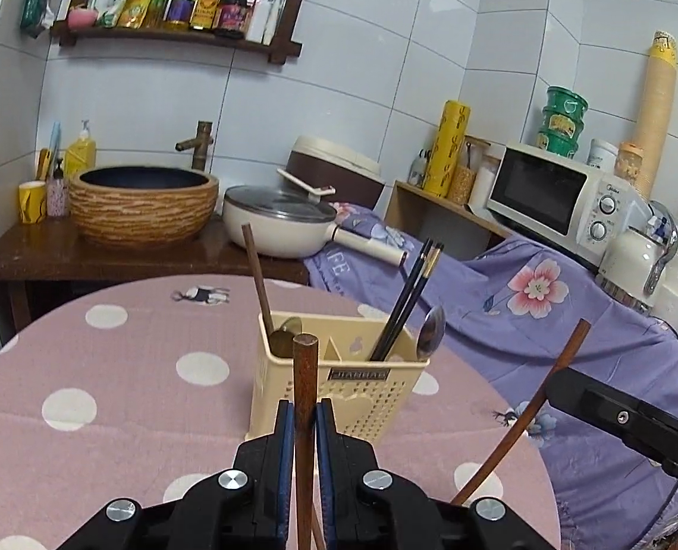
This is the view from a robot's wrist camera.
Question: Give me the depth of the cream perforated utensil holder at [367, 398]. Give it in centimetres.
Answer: 29.8

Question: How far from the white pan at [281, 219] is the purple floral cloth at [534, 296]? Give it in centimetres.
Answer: 62.3

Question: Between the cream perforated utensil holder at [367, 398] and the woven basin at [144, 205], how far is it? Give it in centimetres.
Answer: 59.8

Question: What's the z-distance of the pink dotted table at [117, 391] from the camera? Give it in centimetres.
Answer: 35.5

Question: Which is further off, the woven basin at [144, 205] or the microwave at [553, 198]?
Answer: microwave

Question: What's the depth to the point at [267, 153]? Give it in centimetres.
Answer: 114.5

